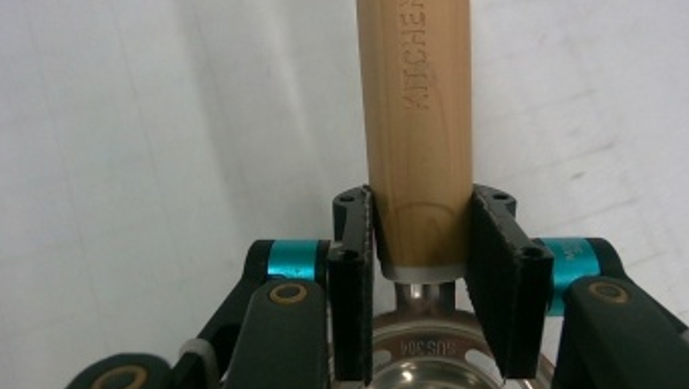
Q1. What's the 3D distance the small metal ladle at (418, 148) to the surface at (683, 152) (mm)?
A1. roughly 117 millimeters

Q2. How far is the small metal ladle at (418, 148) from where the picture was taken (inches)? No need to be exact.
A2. 3 inches.

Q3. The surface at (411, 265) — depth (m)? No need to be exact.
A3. Roughly 0.08 meters.

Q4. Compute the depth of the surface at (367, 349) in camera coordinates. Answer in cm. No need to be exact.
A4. It's about 7 centimeters away.

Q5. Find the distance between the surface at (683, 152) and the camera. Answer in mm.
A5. Roughly 140 millimeters.

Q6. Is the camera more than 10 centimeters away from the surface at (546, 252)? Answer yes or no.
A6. No.

